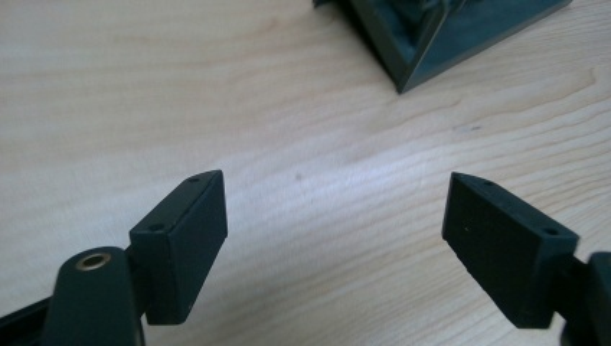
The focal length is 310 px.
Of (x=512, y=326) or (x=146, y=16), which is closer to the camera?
(x=512, y=326)

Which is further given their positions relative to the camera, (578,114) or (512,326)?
(578,114)

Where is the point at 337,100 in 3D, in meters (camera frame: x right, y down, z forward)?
(0.020, -0.043, 0.184)

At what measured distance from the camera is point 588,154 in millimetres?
197

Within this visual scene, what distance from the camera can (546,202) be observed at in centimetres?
17.3

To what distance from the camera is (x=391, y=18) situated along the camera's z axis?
184mm

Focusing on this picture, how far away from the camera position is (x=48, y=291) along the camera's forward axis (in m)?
0.116

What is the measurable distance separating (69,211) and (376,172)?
5.59 inches

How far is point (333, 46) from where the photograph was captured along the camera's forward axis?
0.673 ft

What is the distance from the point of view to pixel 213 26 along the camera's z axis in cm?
19.6

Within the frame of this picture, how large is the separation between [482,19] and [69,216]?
0.277 metres

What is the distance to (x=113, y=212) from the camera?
0.133 metres

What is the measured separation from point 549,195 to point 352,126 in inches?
4.70

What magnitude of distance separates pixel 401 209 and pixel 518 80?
149mm

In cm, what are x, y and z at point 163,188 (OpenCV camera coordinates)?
(-6.4, 0.7, 14.1)

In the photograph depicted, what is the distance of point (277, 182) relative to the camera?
0.152 meters

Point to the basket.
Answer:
(434,43)

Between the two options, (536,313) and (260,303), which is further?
(260,303)
